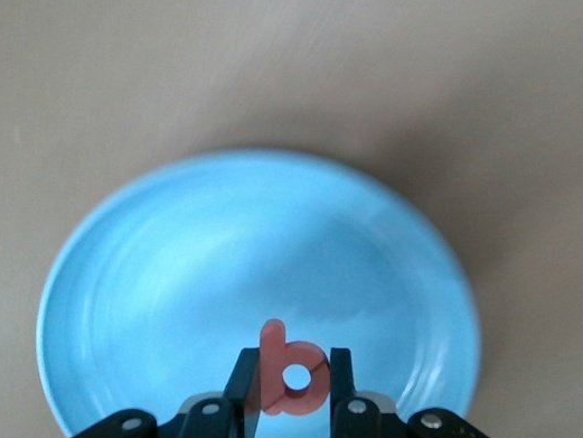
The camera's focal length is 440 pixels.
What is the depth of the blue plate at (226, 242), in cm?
18.6
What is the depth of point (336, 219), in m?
0.19
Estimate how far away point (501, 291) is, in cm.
21.1
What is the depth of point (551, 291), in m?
0.21
